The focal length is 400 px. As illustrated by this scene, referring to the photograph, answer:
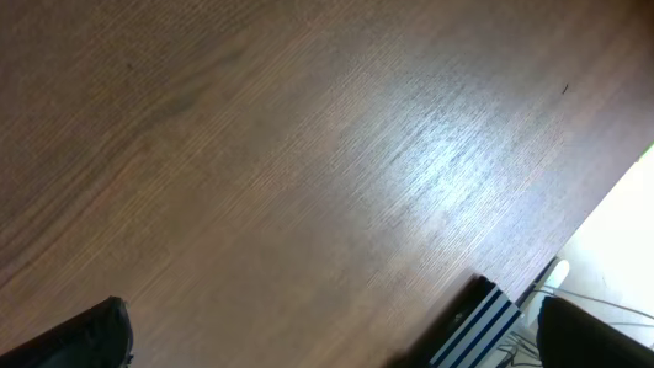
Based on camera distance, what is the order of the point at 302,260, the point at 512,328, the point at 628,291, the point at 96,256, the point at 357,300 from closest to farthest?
1. the point at 96,256
2. the point at 302,260
3. the point at 357,300
4. the point at 512,328
5. the point at 628,291

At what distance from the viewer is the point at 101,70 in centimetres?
27.0

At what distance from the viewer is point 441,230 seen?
398 mm

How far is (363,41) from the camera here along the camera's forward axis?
328mm

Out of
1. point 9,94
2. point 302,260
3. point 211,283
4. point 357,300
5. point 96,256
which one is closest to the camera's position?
point 9,94

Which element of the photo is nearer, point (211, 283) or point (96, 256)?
point (96, 256)

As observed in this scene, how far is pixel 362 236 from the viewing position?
36.9 cm

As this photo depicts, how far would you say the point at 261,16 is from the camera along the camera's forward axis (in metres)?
0.30

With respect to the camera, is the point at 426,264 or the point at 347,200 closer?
the point at 347,200

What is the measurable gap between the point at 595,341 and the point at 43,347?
3.93 inches

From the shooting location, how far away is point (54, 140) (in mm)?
271

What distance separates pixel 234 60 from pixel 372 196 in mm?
165

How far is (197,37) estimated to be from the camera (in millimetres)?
286

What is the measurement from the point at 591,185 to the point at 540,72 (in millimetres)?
156

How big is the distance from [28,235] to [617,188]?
0.61m

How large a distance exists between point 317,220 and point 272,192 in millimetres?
48

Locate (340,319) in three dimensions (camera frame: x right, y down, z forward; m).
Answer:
(0.013, 0.128, 0.382)

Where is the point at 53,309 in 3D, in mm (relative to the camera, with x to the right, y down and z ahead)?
(-203, 93, 295)

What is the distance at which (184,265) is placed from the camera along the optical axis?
12.60 inches

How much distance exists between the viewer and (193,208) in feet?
1.02

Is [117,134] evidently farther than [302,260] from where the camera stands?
No

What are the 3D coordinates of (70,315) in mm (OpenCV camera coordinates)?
(-194, 99, 300)

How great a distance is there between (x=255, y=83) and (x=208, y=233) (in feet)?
0.41
